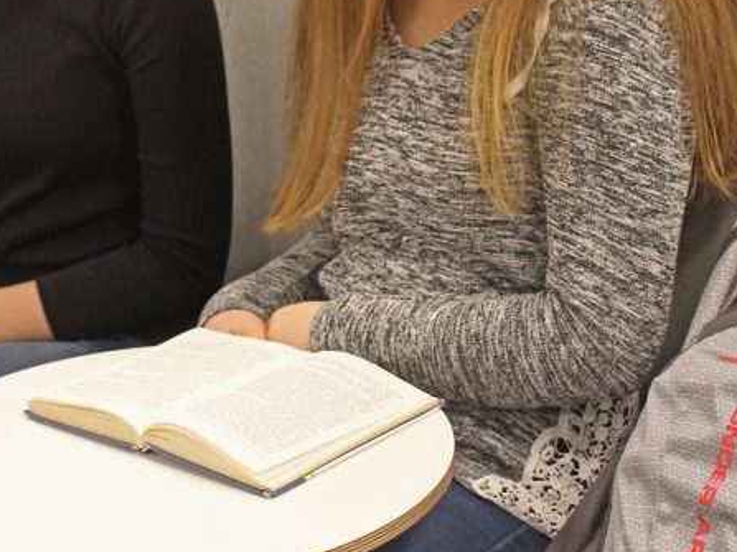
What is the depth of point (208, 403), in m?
1.386
